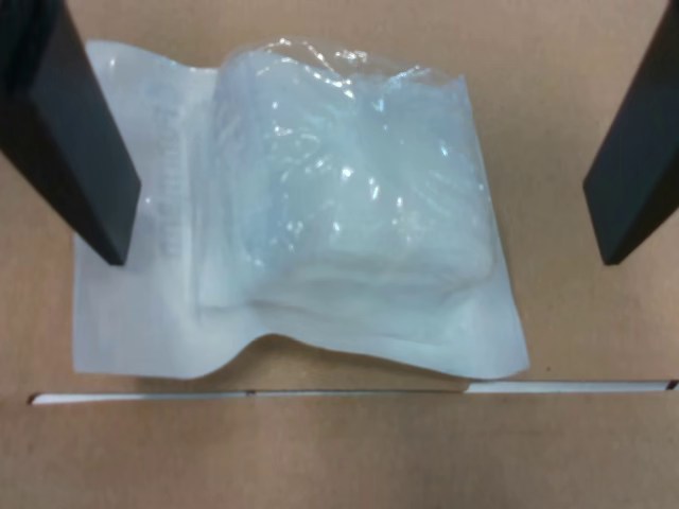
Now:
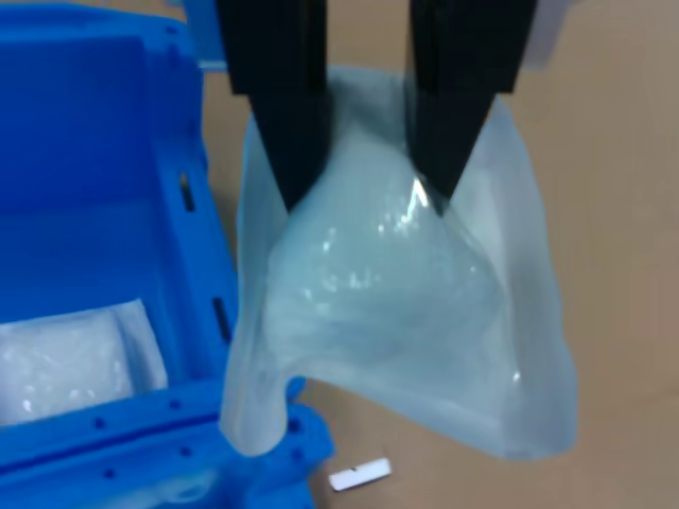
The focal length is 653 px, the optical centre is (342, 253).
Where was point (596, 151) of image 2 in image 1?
out of view
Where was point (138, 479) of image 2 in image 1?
out of view
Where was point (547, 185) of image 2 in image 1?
out of view
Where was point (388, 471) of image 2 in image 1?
out of view
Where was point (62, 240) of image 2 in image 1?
out of view
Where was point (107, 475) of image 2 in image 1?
out of view
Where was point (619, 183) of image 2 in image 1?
out of view
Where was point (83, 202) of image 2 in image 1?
out of view
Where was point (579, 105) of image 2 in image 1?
out of view
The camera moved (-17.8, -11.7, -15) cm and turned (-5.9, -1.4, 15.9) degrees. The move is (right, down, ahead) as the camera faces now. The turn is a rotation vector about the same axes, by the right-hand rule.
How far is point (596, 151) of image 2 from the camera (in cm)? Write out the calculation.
In image 1: out of view, so can't triangulate
Depth ≈ 35.5 cm
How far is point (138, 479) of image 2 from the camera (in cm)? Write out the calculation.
In image 1: out of view, so can't triangulate
Depth ≈ 17.5 cm
